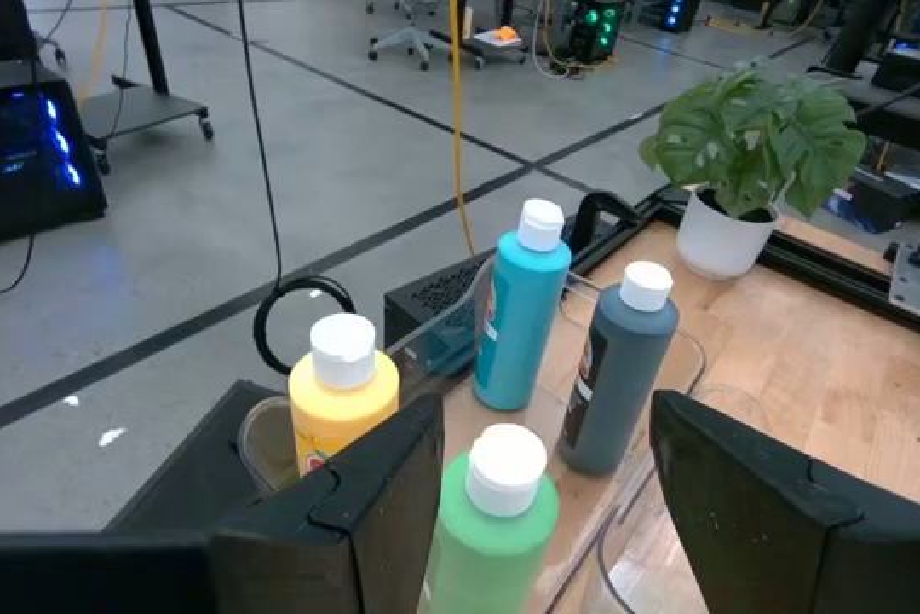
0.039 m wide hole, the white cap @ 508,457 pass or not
Yes.
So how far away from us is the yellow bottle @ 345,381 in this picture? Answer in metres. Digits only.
0.233
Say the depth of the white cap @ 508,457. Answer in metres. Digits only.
0.195
